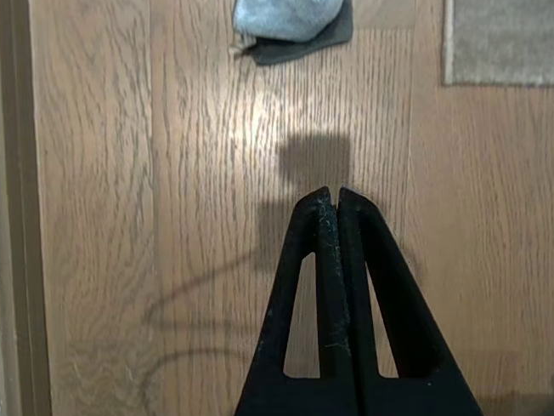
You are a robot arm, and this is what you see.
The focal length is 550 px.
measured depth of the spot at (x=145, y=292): 57 cm
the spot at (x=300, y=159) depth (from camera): 55 cm
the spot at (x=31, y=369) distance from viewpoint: 55 cm
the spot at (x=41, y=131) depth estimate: 55 cm
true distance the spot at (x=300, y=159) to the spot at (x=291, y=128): 3 cm
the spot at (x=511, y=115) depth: 54 cm
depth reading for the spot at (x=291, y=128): 55 cm
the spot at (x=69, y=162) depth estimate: 56 cm
